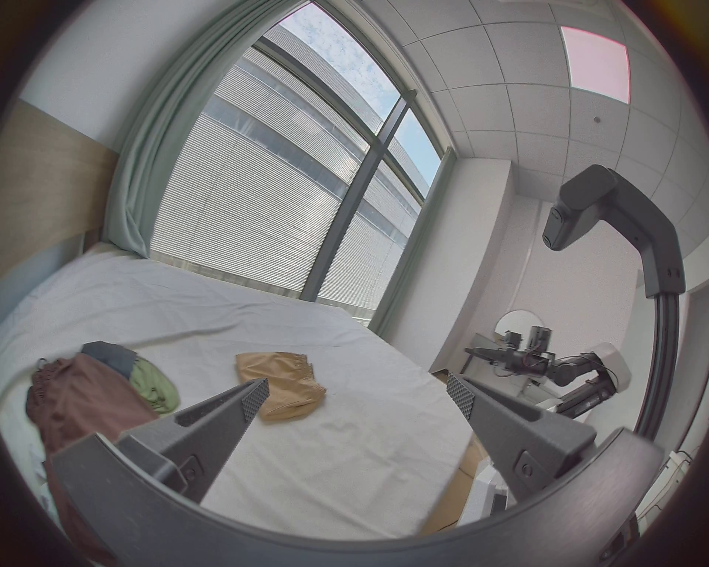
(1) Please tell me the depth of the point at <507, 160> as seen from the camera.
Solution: 192.0 centimeters.
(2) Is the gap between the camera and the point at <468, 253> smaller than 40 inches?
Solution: No.
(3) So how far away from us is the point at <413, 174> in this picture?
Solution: 218.6 centimeters.
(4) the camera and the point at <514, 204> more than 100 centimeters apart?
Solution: Yes.
